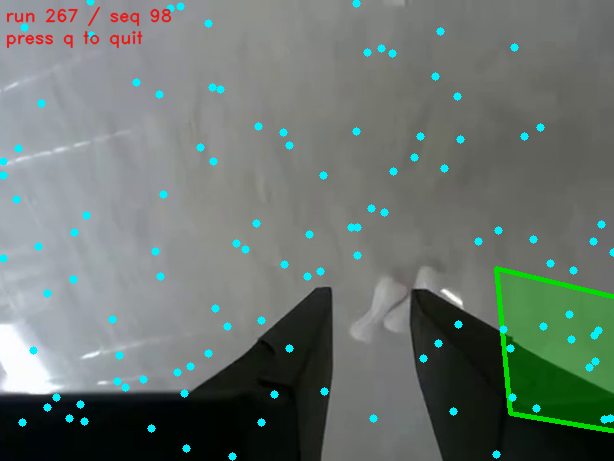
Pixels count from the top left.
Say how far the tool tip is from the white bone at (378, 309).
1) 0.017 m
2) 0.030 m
2
